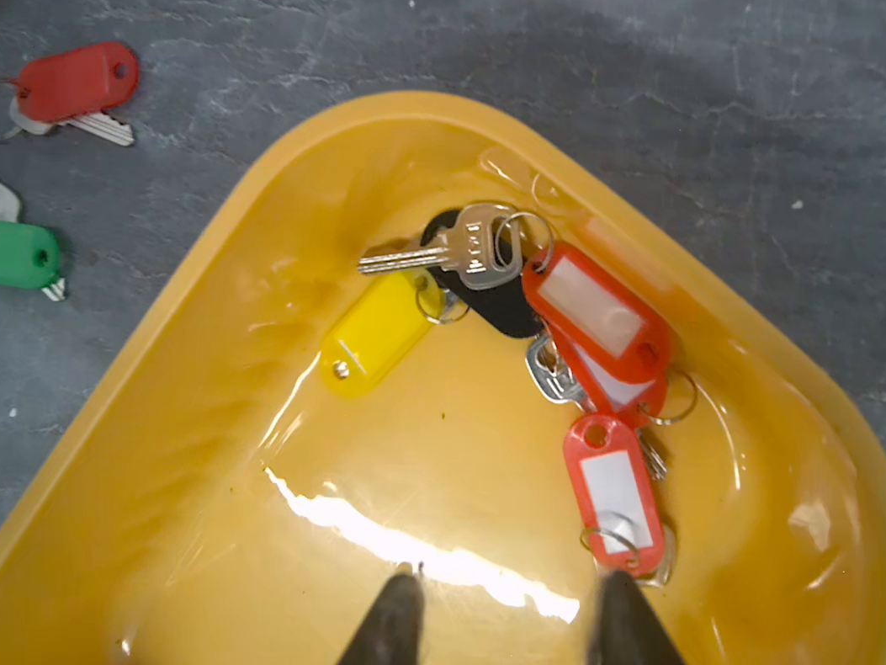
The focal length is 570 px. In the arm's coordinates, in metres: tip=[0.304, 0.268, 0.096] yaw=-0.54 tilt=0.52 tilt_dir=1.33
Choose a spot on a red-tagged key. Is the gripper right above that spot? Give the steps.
Red-tagged key: at (602, 441)
Spot straight below the gripper: (557, 448)
Error right in the image: about 0.014 m
Error up in the image: about 0.005 m
Image right, in the arm's axes = (cos(yaw), sin(yaw)) = (cos(-0.54), sin(-0.54)) = (0.858, -0.514)
Image up, in the arm's axes = (-sin(yaw), cos(yaw)) = (0.514, 0.858)
Move = error right * image right + error up * image up = 0.014 * (0.858, -0.514) + 0.005 * (0.514, 0.858) = (0.015, -0.003) m
Target = tip + move = (0.304, 0.268) + (0.015, -0.003) = (0.319, 0.265) m
Distance to move = sqrt(0.015^2 + (-0.003)^2) = 0.015 m
Lined up (within 0.02 m)? 0.015 < 0.02, so yes
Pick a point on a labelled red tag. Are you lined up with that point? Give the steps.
Labelled red tag: at (74, 83)
Spot straight below the gripper: (557, 448)
Error right in the image: about -0.177 m
Error up in the image: about 0.117 m
Image right, in the arm's axes = (cos(yaw), sin(yaw)) = (cos(-0.54), sin(-0.54)) = (0.858, -0.514)
Image up, in the arm's axes = (-sin(yaw), cos(yaw)) = (0.514, 0.858)
Move = error right * image right + error up * image up = -0.177 * (0.858, -0.514) + 0.117 * (0.514, 0.858) = (-0.092, 0.191) m
Target = tip + move = (0.304, 0.268) + (-0.092, 0.191) = (0.212, 0.459) m
Distance to move = sqrt((-0.092)^2 + 0.191^2) = 0.212 m
Lined up (within 0.02 m)? 0.212 >= 0.02, so no
